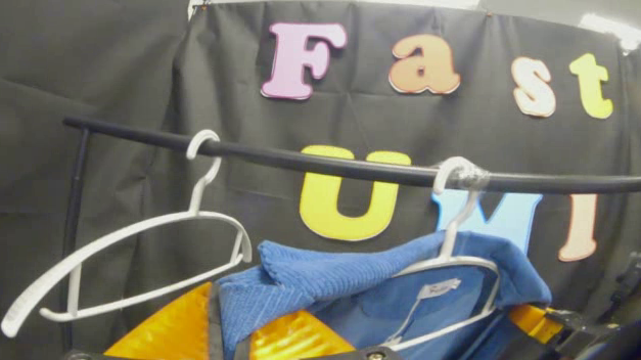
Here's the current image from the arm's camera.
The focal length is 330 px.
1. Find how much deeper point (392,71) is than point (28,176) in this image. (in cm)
Point (392,71) is farther by 38.7 cm.
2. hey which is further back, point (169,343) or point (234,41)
It's point (234,41).
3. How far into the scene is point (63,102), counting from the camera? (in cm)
65.6 cm from the camera.
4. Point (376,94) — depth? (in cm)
Maybe 96.9 cm.
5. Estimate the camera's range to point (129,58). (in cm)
Around 84.4 cm.
